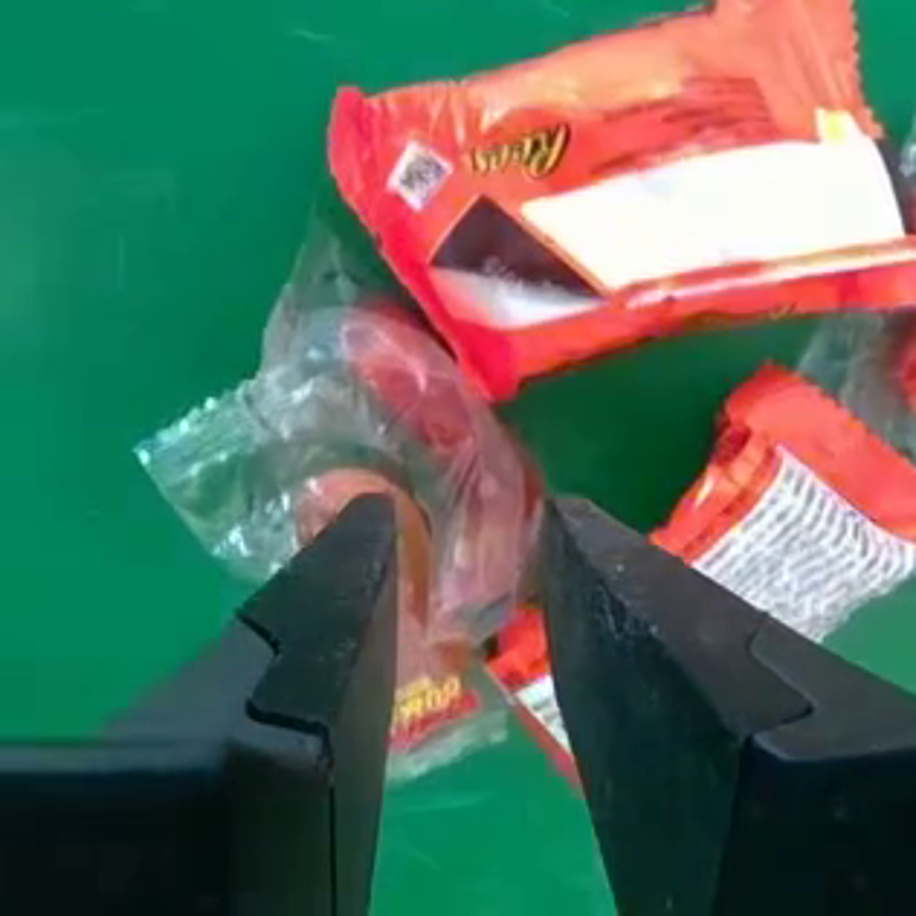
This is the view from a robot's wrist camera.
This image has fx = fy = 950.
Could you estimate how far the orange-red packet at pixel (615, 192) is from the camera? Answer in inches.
Roughly 5.5 in.
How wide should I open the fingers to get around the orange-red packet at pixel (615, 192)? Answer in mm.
Best guess: 46 mm.
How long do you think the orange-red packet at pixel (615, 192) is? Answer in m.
close to 0.078 m
